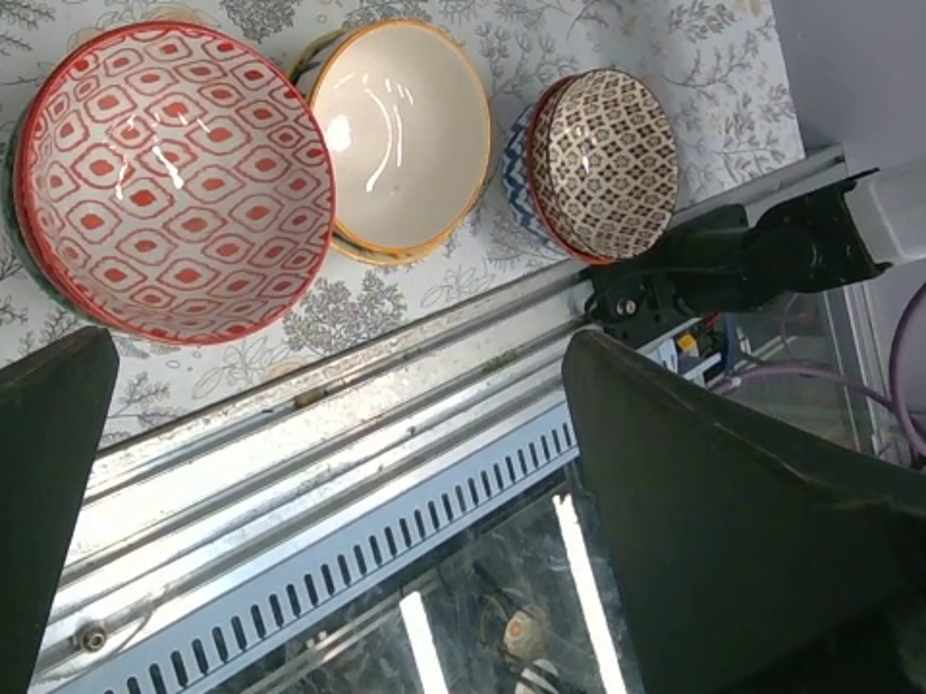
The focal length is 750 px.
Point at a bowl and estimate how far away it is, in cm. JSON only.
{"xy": [178, 174], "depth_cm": 31.8}
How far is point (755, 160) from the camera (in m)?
0.67
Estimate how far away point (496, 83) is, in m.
0.50
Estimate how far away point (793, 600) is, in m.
0.07
